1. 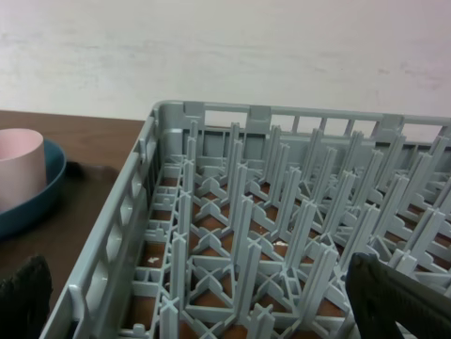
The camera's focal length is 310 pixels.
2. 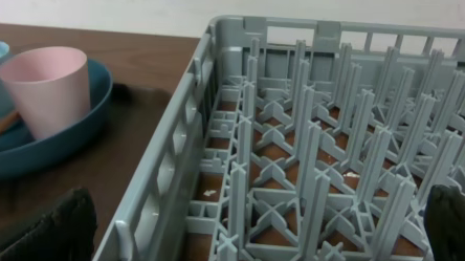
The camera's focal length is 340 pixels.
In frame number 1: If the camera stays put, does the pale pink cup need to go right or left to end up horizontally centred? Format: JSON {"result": "right"}
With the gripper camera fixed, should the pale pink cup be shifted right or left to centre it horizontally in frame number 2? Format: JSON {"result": "right"}
